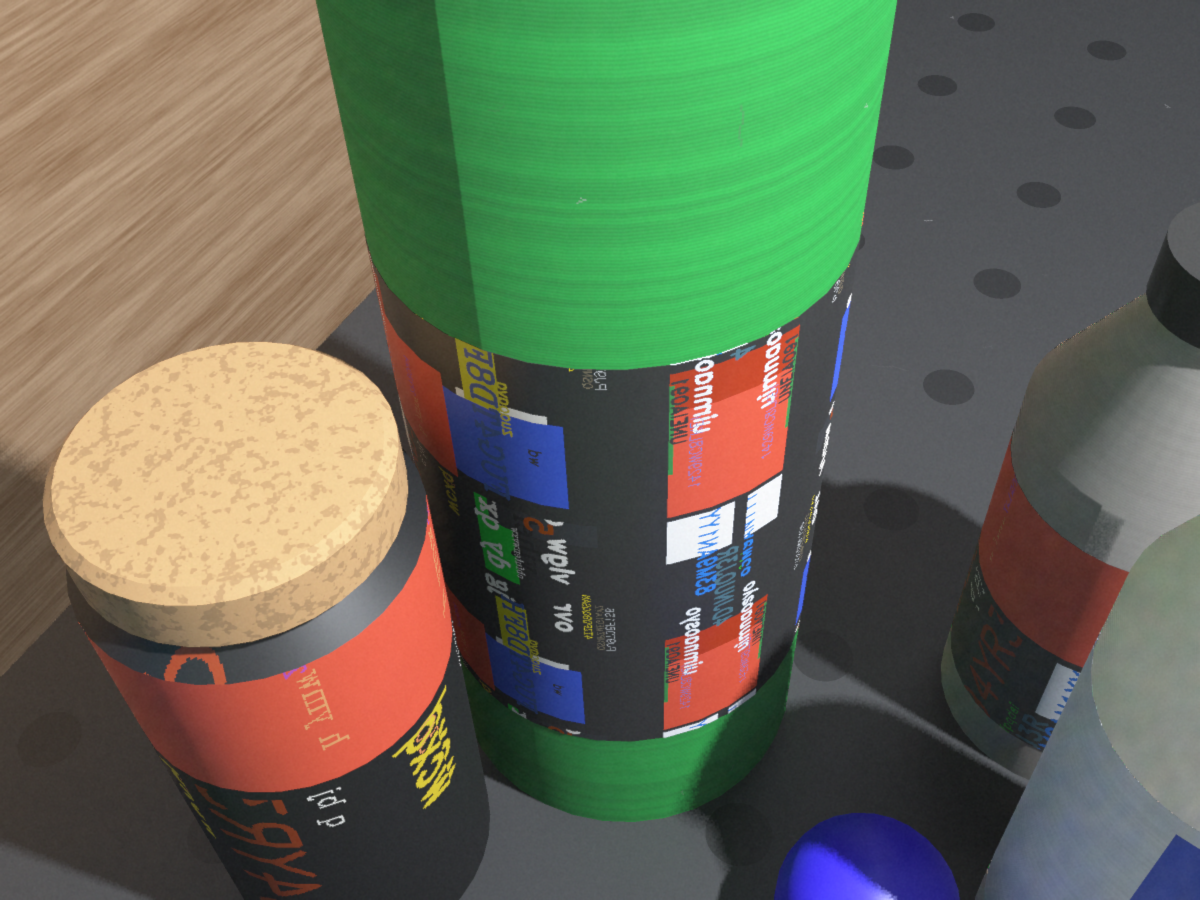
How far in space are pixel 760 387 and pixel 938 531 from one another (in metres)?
0.18

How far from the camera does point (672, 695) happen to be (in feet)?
0.87

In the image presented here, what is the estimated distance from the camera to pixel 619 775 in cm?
28.9

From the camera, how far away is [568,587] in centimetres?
23.6

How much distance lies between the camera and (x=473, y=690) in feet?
0.97

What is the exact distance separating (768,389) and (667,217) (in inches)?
1.79

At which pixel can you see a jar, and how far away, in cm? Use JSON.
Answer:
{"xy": [278, 619], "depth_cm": 19.1}

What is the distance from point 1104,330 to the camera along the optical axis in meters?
0.25

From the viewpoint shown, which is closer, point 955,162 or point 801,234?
point 801,234

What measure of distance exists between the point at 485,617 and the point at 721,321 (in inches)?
3.90

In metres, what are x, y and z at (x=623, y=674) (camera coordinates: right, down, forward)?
(0.005, 0.046, 0.257)

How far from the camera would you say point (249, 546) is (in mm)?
189

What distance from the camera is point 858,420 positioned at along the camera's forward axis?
39.5 centimetres

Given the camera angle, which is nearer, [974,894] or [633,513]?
[633,513]

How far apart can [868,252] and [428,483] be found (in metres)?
0.26

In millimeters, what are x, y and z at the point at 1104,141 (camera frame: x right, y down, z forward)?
(200, -122, 493)

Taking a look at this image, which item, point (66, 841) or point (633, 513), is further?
point (66, 841)

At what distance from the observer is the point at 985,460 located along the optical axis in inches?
15.06
